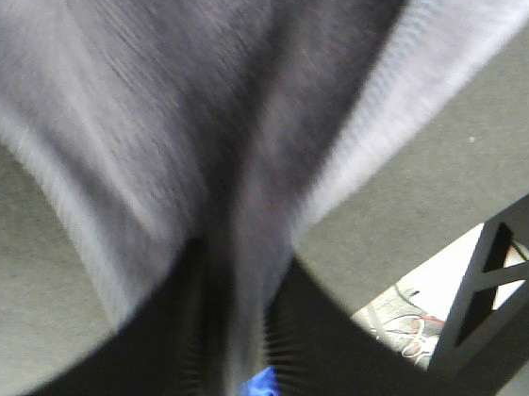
> What vertical offset, in the gripper frame, lies between the towel at (215, 85) and the gripper's approach axis?
0.044 m up
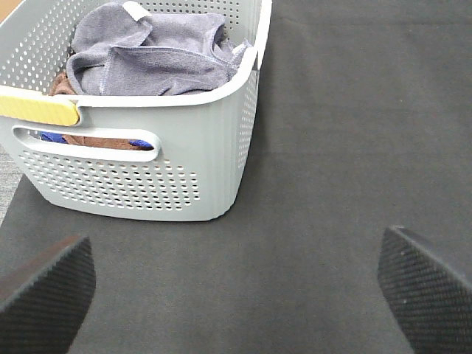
> What vertical offset, in the gripper frame, lies between the towel at (147, 55) and the gripper's approach axis?
0.036 m up
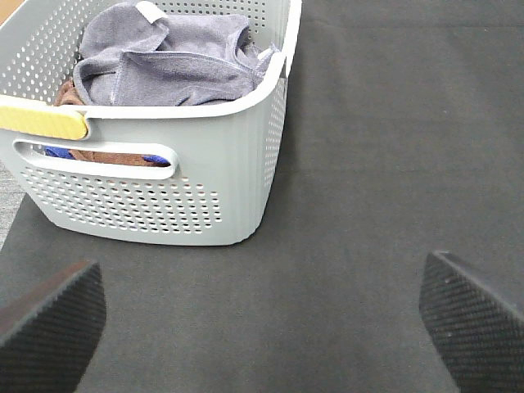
> What vertical offset, in the gripper frame, lies between the towel at (168, 61) and the gripper's approach axis?
0.035 m up
